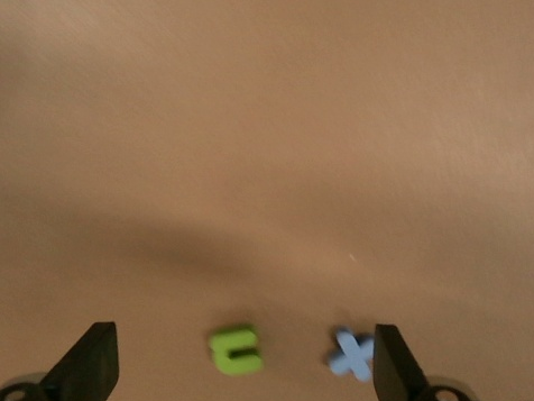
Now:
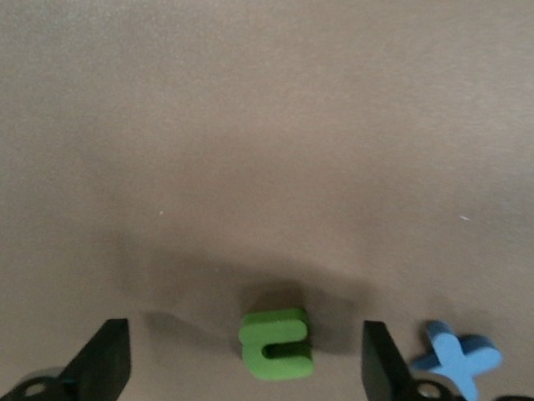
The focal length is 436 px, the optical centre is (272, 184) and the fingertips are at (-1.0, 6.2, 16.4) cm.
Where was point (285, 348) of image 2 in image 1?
[243, 351]
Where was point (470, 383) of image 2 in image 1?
[365, 366]
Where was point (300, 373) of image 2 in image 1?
[253, 369]
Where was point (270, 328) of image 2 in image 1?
[232, 338]
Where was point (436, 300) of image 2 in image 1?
[340, 311]
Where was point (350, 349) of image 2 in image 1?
[287, 349]
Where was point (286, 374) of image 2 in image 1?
[244, 370]
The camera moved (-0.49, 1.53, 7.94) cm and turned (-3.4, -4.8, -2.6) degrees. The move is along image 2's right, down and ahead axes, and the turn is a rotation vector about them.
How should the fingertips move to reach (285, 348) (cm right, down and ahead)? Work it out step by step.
Same point in image 1: (243, 351)
Lens distortion: small
Without the rotation = (243, 351) rotated by (3.4, 4.8, 2.6) degrees = (273, 321)
Disparity in y = 321 - 348 = -27 px
Pixels from centre = 321 - 184 = 137 px
Depth = (focal length * move down - pixels from centre * move ahead) / disparity = (436 * 1.53 - 137 * 7.94) / (-27) = (667.08 - 1087.78) / (-27) = -420.7 / (-27) = 15.6 cm
Right of the camera = (x - centre x) * depth / focal length = (285 - 272) * 15.6 / 436 = 0.5 cm
Down from the camera = (y - centre y) * depth / focal length = (348 - 184) * 15.6 / 436 = 5.9 cm
From the fingertips = (right, down, depth) - fingertips = (0.5, 5.9, 15.6) - (-1.0, 6.2, 16.4) = (1.5, -0.3, -0.8) cm
If I closed now, would that point be between the fingertips? yes
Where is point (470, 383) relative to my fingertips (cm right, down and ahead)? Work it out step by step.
Same point in image 1: (365, 366)
Lens distortion: small
Without the rotation = (365, 366) rotated by (3.4, 4.8, 2.6) degrees = (393, 345)
Disparity in x = 393 - 470 = -77 px
Pixels from centre = 393 - 272 = 121 px
Depth = (focal length * move right - pixels from centre * move ahead) / disparity = (436 * (-0.49) - 121 * 7.94) / (-77) = (-213.64 - 960.74) / (-77) = -1174.38 / (-77) = 15.3 cm
Right of the camera = (x - centre x) * depth / focal length = (470 - 272) * 15.3 / 436 = 6.9 cm
Down from the camera = (y - centre y) * depth / focal length = (383 - 184) * 15.3 / 436 = 7.0 cm
From the fingertips = (right, down, depth) - fingertips = (6.9, 7.0, 15.3) - (-1.0, 6.2, 16.4) = (7.9, 0.8, -1.1) cm
If I closed now, would that point be between the fingertips? no
